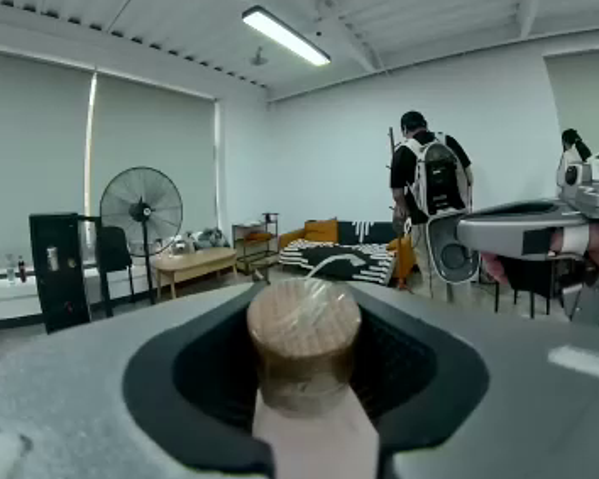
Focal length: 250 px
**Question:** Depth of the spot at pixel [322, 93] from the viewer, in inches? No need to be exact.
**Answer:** 133 inches

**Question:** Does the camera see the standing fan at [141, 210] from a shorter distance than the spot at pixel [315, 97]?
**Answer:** yes

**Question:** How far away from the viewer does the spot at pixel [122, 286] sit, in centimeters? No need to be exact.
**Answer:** 250 centimeters

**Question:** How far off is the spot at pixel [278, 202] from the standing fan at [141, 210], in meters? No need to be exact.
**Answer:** 2.44 meters

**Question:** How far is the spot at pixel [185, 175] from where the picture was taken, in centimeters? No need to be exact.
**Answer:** 314 centimeters

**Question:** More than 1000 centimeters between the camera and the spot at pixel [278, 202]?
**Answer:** no

